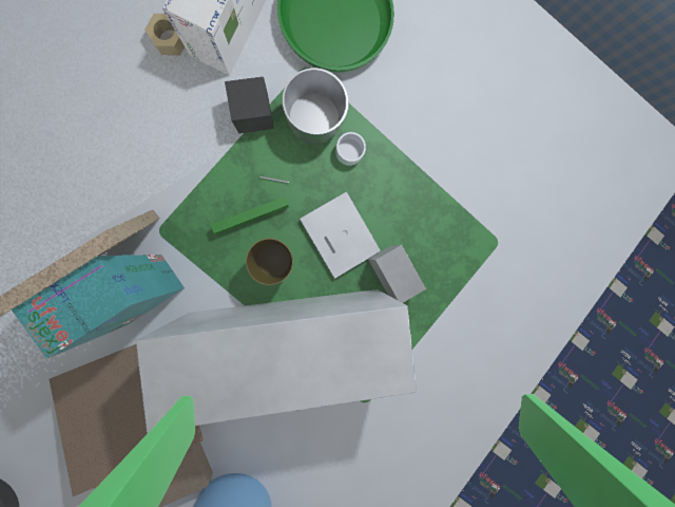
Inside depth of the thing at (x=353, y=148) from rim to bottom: 19 mm
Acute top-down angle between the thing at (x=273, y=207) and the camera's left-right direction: 22°
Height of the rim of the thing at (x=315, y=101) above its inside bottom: 51 mm
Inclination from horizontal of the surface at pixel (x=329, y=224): 0°
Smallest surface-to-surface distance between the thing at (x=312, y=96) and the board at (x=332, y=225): 69 mm
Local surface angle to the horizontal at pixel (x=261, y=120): 88°
